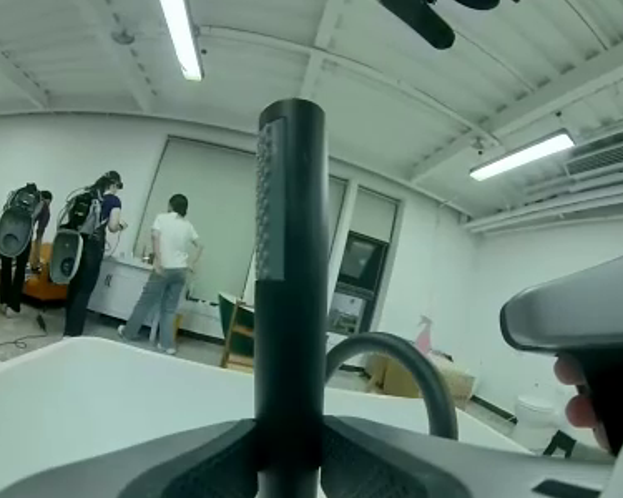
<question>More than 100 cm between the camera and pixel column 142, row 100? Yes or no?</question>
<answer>Yes.</answer>
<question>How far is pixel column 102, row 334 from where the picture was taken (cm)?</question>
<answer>174.0 cm.</answer>
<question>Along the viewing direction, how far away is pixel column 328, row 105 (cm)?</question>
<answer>255.8 cm.</answer>
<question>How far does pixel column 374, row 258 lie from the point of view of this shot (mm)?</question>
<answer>3460 mm.</answer>
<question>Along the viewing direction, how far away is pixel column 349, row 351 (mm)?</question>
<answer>276 mm.</answer>
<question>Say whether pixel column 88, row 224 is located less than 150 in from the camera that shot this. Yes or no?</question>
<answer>Yes.</answer>
